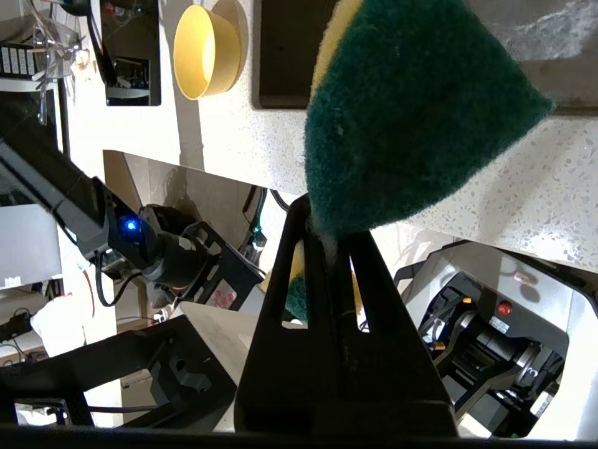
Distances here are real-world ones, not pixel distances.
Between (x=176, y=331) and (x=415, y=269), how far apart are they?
2.994ft

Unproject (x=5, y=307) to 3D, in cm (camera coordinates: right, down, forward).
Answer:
(-211.6, 59.8, 278.1)

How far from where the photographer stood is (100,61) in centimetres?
92.1

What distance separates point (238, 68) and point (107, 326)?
3.499 feet

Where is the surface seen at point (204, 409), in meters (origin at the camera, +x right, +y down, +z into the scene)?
(-0.070, 0.136, 0.291)

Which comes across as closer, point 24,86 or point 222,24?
point 222,24

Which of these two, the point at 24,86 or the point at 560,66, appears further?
the point at 24,86

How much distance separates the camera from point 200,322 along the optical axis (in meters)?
0.349

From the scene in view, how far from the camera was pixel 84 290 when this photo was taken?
142.3 cm

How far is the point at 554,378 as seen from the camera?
961 millimetres

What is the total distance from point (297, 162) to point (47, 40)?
0.956m

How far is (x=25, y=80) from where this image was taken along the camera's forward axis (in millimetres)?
1102

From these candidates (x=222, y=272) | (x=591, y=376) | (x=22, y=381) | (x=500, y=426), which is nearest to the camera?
(x=22, y=381)

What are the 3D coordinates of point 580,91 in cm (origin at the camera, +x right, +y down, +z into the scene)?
(30.8, -14.6, 44.7)

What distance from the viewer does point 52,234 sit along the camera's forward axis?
1.626 meters

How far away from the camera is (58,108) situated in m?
1.211

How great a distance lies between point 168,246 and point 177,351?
0.338m

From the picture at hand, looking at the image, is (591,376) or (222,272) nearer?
(222,272)

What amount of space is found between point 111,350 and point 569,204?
1.140ft

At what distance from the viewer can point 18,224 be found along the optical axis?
1531mm

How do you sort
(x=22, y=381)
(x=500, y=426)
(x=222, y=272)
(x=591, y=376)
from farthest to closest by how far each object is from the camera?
(x=500, y=426) > (x=591, y=376) > (x=222, y=272) > (x=22, y=381)

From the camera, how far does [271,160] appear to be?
1.707 ft

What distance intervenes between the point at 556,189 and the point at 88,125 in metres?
1.165
